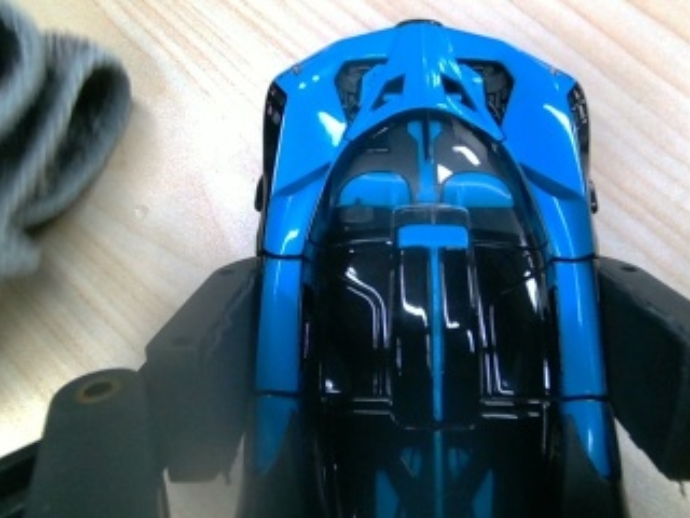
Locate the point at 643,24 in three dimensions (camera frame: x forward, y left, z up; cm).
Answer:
(12.4, -8.3, 6.5)

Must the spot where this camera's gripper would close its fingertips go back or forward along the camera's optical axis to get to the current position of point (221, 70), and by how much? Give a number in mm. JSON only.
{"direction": "forward", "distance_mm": 20}

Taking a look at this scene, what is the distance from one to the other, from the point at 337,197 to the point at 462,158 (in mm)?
23

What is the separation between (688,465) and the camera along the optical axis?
0.207 feet

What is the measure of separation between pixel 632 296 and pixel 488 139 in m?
0.035

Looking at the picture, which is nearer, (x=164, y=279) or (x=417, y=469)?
(x=417, y=469)

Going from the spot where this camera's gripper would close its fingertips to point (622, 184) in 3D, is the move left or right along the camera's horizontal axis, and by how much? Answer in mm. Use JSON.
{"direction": "right", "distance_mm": 52}

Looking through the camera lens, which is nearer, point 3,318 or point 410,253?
point 410,253

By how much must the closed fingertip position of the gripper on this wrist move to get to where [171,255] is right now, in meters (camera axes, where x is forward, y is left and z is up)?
(0.005, 0.059, 0.007)

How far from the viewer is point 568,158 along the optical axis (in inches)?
3.31

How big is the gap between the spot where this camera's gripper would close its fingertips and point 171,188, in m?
0.066

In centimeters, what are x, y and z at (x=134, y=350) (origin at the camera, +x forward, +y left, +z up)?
(11.1, 4.8, -2.1)

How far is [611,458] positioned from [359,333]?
40 millimetres

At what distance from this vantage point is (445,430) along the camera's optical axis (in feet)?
0.208

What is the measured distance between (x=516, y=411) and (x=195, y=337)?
4.6 centimetres

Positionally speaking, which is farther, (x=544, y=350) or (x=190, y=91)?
(x=190, y=91)

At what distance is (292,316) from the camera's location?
0.074 m

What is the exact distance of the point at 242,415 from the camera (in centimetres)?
7.6

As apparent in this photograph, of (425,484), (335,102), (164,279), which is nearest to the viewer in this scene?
(425,484)

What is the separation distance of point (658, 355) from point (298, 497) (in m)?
0.055

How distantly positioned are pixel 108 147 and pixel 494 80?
0.322ft

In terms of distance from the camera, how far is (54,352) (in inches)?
4.42

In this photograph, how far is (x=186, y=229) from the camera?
0.388ft

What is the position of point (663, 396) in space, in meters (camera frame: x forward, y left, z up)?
(0.064, -0.046, -0.020)

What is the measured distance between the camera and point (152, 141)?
126 mm

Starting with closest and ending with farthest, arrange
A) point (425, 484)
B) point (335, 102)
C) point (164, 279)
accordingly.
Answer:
point (425, 484) → point (335, 102) → point (164, 279)

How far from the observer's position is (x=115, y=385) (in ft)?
0.205
